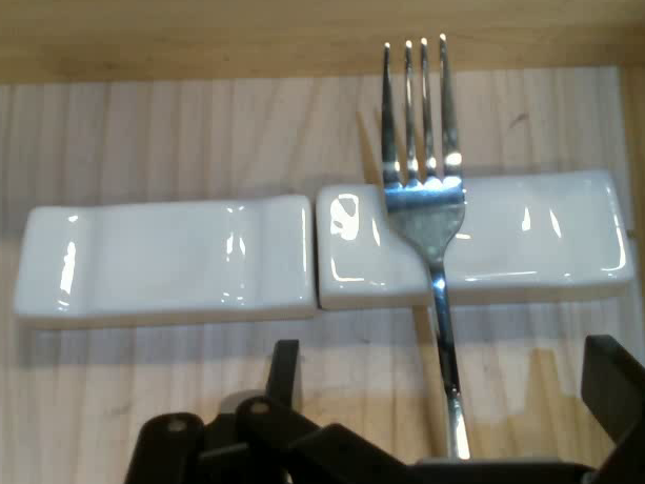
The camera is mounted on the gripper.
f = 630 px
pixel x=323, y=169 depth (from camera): 0.25 metres
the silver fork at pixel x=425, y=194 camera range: 0.21 metres
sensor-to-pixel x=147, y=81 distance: 0.26 metres
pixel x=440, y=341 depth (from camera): 0.22 metres
